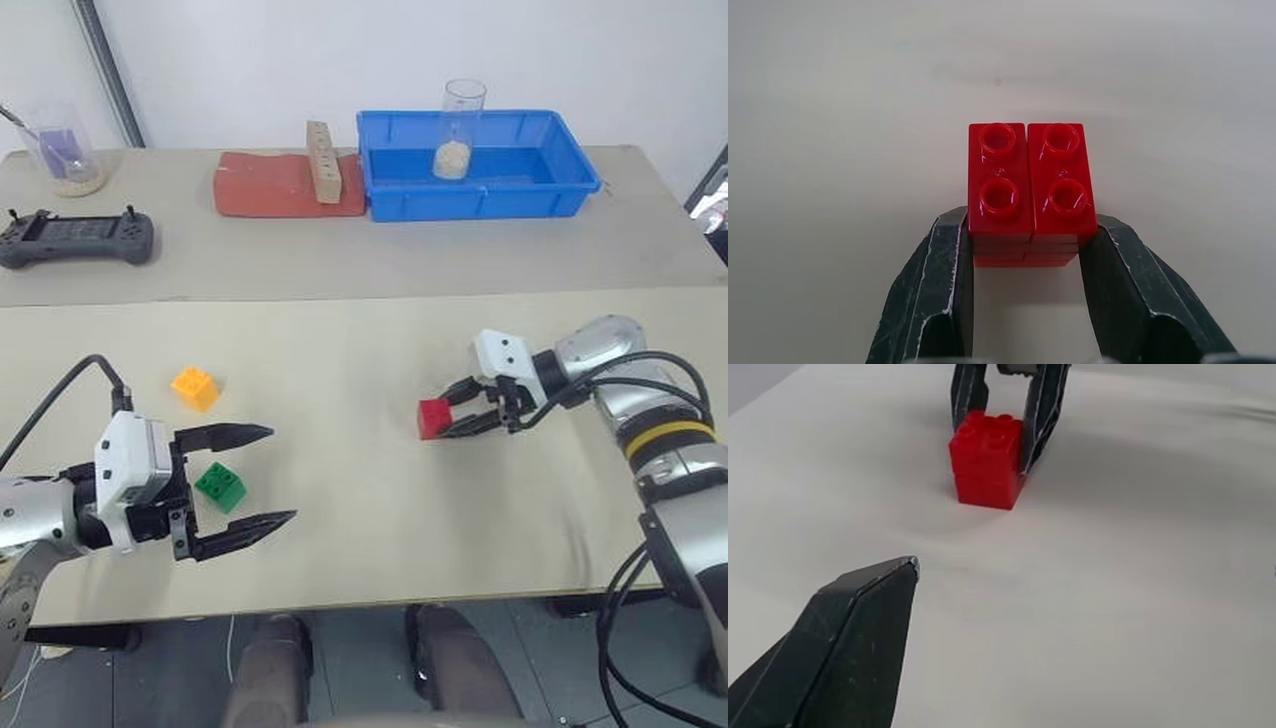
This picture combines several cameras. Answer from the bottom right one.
1. width of the red cube at (987,461)?
It's about 35 millimeters across.
2. Could you tell me how long the red cube at (987,461) is in the real world?
Estimated 50 millimeters.
3. Find the distance between the red cube at (987,461) and the camera.
It's 271 millimeters away.
